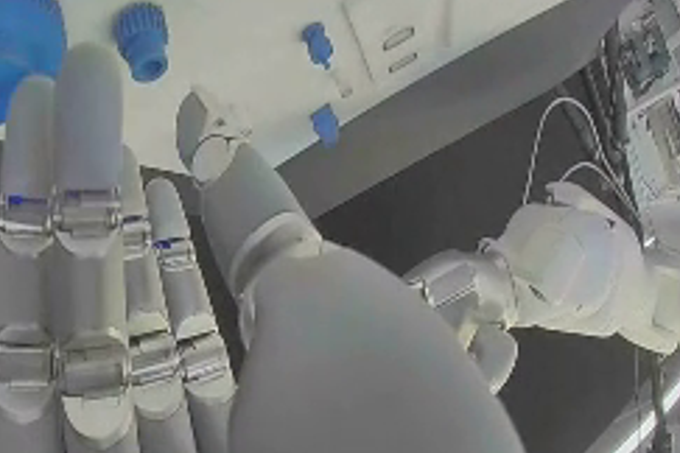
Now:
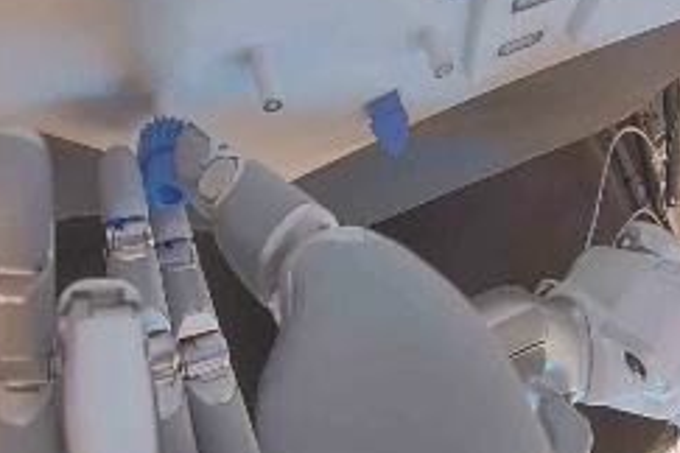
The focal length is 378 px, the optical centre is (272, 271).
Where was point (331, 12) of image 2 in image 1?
[271, 78]
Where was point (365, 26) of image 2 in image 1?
[293, 79]
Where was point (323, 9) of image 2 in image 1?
[266, 78]
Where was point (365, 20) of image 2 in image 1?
[292, 76]
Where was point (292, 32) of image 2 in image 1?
[251, 91]
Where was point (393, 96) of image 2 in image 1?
[326, 108]
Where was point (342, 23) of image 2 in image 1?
[279, 81]
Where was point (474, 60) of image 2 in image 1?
[373, 78]
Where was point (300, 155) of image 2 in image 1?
[272, 154]
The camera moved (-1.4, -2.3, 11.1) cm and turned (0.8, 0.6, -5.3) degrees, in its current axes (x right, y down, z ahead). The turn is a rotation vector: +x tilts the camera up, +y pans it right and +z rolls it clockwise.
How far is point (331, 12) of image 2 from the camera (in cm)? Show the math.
In image 1: (271, 78)
Lens distortion: too large to triangulate
Estimated depth ≈ 11.7 cm
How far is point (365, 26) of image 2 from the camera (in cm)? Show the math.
In image 1: (293, 79)
Lens distortion: too large to triangulate
Estimated depth ≈ 12.9 cm
